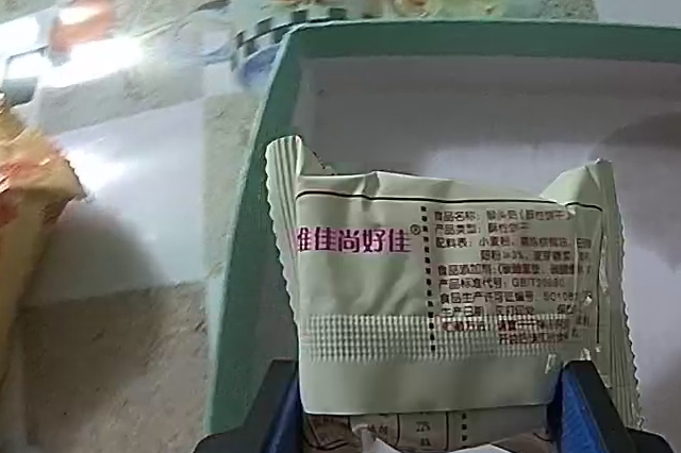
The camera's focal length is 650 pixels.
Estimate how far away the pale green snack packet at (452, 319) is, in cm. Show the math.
Real size ~ 4.8 cm
Endpoints: (451, 450), (455, 180)
Size in the image = sqrt((455 - 451)**2 + (450 - 180)**2) = 270 px
Depth = focal length * real size / size in the image = 650 * 4.8 / 270 = 11.6 cm
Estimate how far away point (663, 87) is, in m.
0.18
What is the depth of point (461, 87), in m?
0.18
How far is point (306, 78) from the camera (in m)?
0.17
